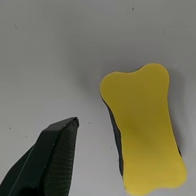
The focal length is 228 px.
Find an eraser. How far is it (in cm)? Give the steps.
Location: (143, 128)
Opposite edges: (132, 72), (159, 188)
Size in the image = sqrt((159 - 132)**2 + (188 - 72)**2) = 119 px
Real size ~ 6.5 cm
Distance = focal length * real size / size in the image = 228 * 6.5 / 119 = 12.5 cm
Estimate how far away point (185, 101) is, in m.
0.13
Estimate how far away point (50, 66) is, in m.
0.13
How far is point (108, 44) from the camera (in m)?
0.12
